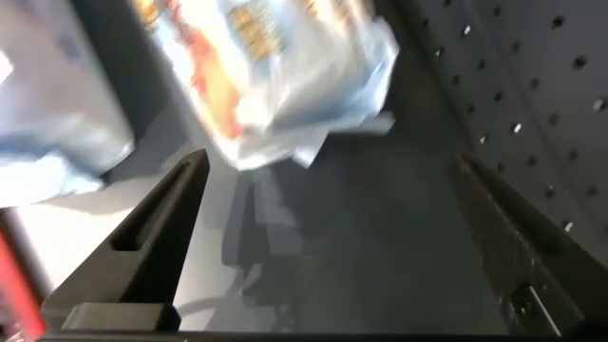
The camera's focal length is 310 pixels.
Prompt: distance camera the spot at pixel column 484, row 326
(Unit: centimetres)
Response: 22.9 centimetres

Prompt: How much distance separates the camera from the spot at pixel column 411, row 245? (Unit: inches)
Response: 8.8 inches

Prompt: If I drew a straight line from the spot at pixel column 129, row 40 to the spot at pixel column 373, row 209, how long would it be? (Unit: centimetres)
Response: 19.4 centimetres

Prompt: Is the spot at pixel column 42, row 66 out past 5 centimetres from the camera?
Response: Yes

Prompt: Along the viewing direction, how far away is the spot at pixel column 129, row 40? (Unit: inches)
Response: 7.6 inches

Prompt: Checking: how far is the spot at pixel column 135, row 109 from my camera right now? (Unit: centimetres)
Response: 19.0 centimetres

